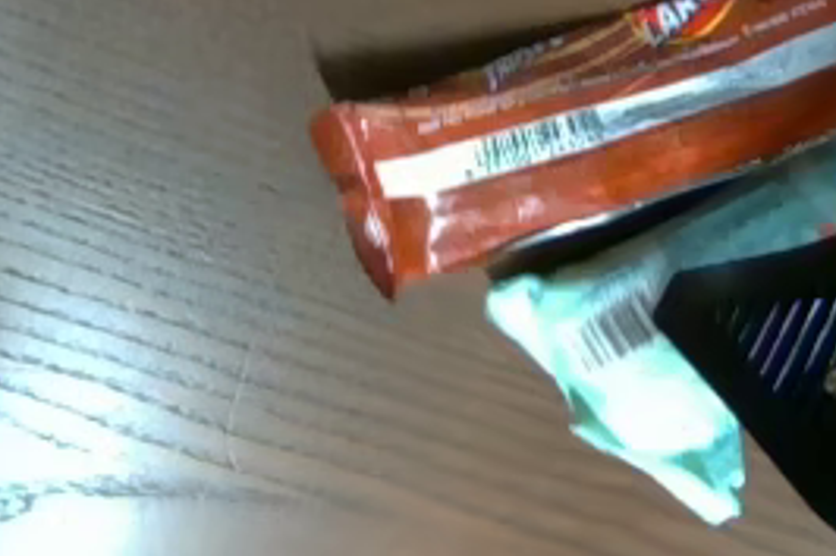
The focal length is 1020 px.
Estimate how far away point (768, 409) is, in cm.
19.8
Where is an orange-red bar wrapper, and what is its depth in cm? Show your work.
Position in the image: (727, 73)
Endpoints: (642, 7), (702, 179)
Apparent size = √((702 - 642)² + (179 - 7)²) = 182 px
Actual size ≈ 4.5 cm
Depth = focal length · actual size / apparent size = 1020 · 4.5 / 182 = 25.2 cm
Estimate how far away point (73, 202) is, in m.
0.24
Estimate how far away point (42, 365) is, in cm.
25.4
